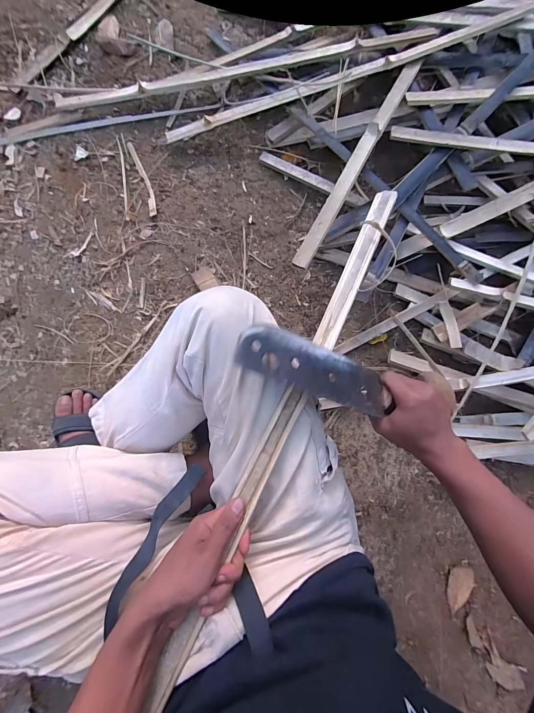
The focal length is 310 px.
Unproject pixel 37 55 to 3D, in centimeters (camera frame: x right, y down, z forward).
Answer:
(-54.1, -71.0, 73.5)

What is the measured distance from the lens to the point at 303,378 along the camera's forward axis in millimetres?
354

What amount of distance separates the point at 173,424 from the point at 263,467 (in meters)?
0.156

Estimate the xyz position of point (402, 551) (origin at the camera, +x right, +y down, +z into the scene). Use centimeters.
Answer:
(28.9, 41.4, 66.3)

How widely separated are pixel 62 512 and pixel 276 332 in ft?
1.077

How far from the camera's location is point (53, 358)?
655 millimetres

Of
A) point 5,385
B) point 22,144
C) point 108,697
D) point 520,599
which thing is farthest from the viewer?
point 22,144

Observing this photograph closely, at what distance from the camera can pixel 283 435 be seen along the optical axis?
0.366 m

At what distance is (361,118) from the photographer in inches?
30.03

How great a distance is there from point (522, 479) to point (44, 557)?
2.964 ft

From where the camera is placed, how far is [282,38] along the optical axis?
29.65 inches

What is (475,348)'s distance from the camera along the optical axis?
0.678m

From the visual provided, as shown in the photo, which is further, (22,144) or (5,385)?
(22,144)

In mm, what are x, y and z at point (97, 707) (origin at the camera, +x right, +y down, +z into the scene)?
(-146, 301, 268)

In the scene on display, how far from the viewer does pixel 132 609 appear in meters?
0.296

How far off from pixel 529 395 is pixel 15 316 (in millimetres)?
1113

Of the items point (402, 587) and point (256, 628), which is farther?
point (402, 587)

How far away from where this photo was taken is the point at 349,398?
37.8 centimetres

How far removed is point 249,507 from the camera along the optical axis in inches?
13.71

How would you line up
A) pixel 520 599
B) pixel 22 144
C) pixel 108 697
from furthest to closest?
pixel 22 144
pixel 520 599
pixel 108 697

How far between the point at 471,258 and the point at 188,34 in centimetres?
89.0

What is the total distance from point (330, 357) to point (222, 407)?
5.82 inches

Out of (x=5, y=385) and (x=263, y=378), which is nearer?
(x=263, y=378)
